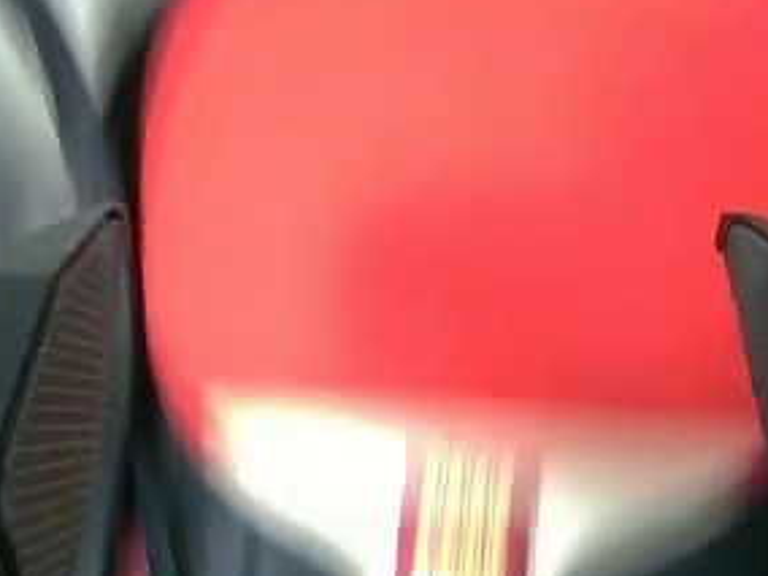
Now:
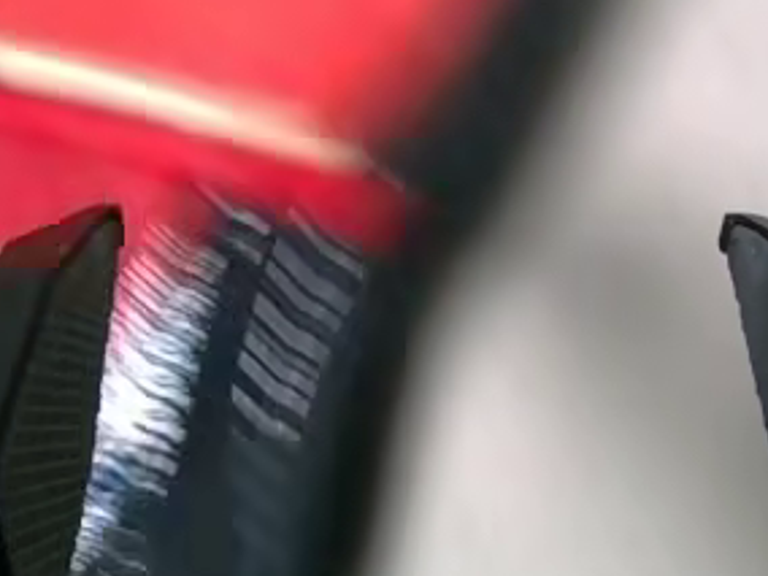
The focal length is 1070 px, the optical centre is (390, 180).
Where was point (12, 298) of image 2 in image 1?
on the gripper
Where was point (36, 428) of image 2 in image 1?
on the gripper
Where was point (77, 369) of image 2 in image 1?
on the gripper
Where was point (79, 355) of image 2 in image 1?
on the gripper
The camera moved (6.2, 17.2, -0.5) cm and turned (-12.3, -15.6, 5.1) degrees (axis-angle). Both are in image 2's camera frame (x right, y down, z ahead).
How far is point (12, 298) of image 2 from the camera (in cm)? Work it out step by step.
Same point in image 1: it moves with the camera, so can't triangulate
Depth ~ 9.7 cm
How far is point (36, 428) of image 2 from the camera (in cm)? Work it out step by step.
Same point in image 1: it moves with the camera, so can't triangulate
Depth ~ 8.9 cm
